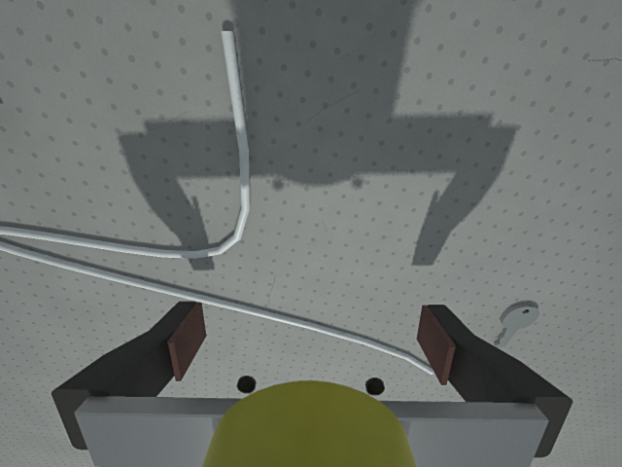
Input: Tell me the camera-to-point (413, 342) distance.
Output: about 18.3cm
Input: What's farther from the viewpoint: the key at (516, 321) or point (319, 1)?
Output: the key at (516, 321)
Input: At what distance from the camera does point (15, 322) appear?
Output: about 16.5cm
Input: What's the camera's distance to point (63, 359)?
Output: about 18.6cm
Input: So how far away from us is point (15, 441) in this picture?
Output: about 25.5cm
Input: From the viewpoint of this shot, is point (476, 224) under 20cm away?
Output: yes
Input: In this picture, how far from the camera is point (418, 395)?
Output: about 22.2cm
